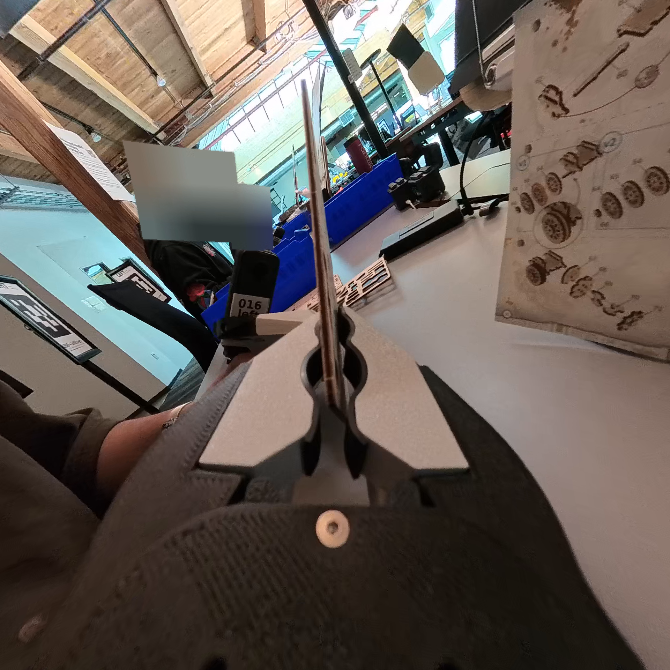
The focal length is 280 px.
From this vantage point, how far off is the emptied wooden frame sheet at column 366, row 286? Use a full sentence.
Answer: The camera sees the emptied wooden frame sheet at column 366, row 286 at a depth of 40.1 cm.
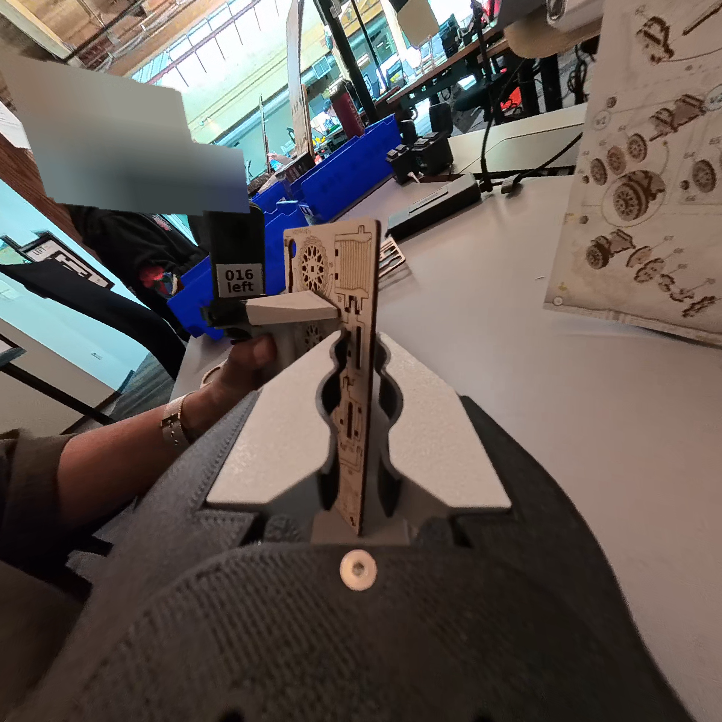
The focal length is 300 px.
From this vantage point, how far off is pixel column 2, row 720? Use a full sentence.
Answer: The camera sees pixel column 2, row 720 at a depth of 17.6 cm.
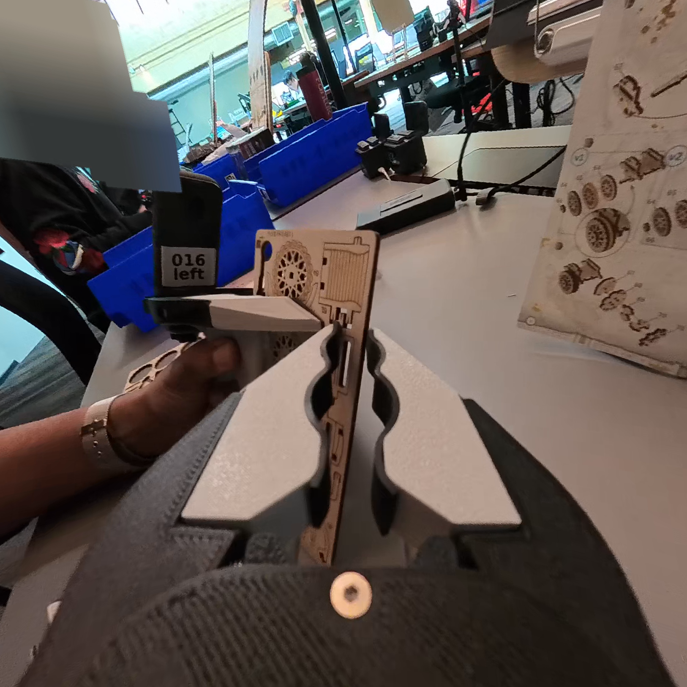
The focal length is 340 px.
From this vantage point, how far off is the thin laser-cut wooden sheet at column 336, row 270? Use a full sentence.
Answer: The camera sees the thin laser-cut wooden sheet at column 336, row 270 at a depth of 15.2 cm.
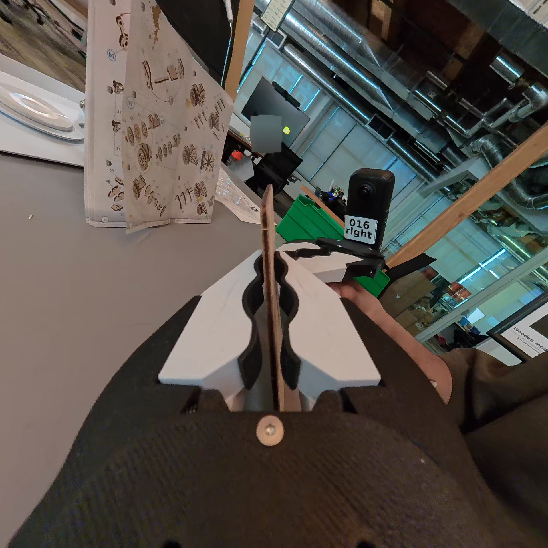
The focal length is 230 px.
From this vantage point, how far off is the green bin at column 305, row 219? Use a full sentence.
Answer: The camera sees the green bin at column 305, row 219 at a depth of 53.5 cm.
